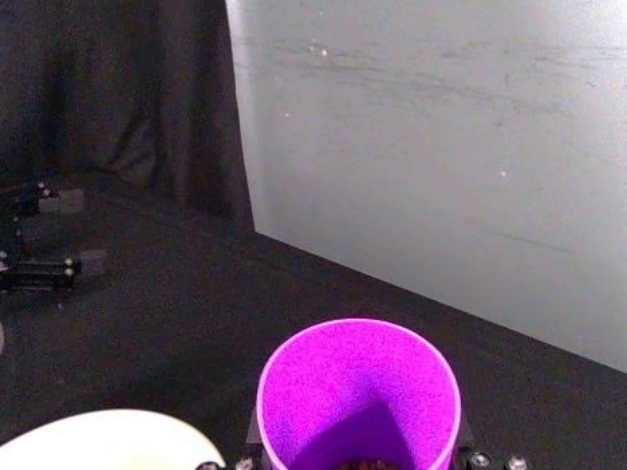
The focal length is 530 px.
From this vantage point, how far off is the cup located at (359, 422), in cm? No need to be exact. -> 17 centimetres
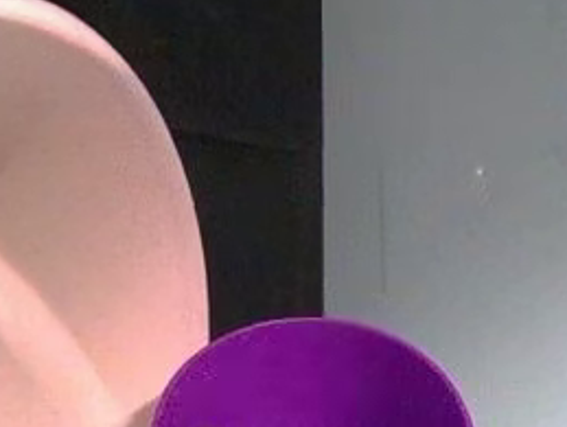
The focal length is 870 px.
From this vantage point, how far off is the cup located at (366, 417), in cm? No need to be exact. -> 17 centimetres
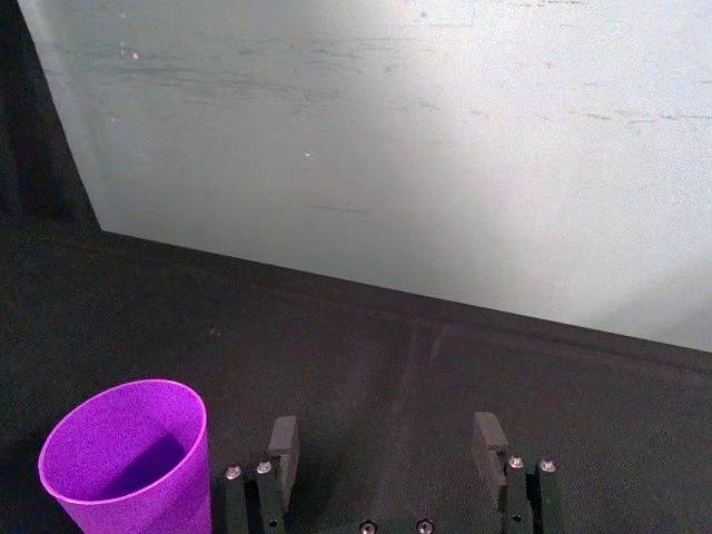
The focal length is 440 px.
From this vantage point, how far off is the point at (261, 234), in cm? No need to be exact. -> 84 centimetres
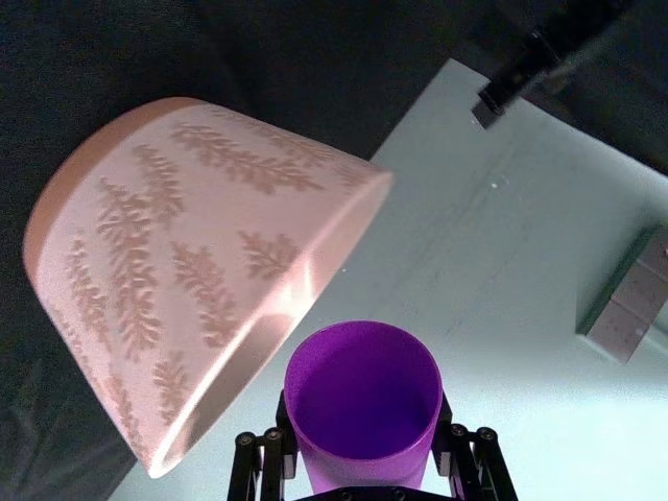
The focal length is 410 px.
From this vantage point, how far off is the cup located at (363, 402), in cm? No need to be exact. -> 17 centimetres
